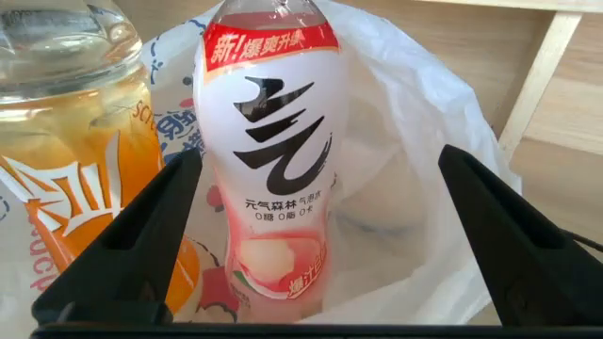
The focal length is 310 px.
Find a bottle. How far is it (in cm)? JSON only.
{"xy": [270, 90], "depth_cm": 10.5}
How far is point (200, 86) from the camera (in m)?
0.112
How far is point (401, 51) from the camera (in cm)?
17.4
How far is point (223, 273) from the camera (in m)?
0.217
